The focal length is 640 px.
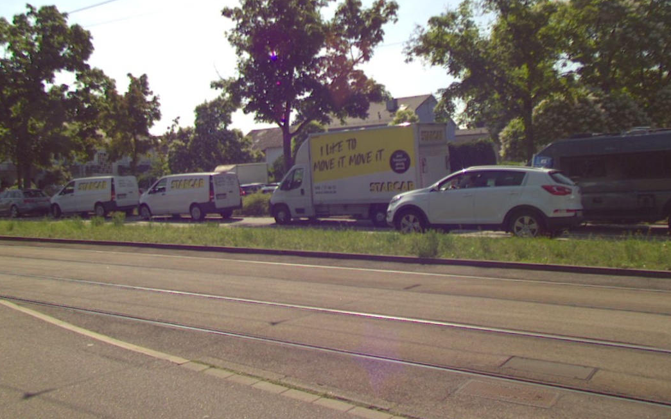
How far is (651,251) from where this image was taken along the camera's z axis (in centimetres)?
1036

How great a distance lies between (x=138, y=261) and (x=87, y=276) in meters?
1.88

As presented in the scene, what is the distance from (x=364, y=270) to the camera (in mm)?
10807

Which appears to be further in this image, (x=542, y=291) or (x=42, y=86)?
(x=42, y=86)

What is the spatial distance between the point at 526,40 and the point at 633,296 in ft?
44.8

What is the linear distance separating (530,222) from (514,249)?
92.6 inches

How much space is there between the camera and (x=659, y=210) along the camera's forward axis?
16.3 m

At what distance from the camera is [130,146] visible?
32128 millimetres

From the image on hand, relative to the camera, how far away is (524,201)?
1362 centimetres

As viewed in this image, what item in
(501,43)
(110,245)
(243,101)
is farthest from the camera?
(243,101)

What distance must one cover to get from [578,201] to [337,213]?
1001 centimetres

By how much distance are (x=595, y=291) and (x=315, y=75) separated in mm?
18860

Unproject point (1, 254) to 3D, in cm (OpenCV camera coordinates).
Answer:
(-813, 107, 1510)

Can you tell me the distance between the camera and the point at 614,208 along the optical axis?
12.9 meters

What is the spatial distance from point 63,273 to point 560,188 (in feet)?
32.0

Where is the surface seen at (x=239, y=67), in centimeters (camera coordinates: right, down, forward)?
(-390, -560, 2555)

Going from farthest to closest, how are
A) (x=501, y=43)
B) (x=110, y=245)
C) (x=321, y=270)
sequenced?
(x=501, y=43)
(x=110, y=245)
(x=321, y=270)

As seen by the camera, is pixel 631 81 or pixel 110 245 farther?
pixel 631 81

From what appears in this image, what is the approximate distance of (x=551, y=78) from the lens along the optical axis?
2119cm

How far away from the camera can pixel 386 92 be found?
85.2ft

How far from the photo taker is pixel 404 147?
19.8 m

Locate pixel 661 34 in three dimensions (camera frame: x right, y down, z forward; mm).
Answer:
(18971, -9960, 38595)

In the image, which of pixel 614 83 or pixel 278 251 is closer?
pixel 278 251
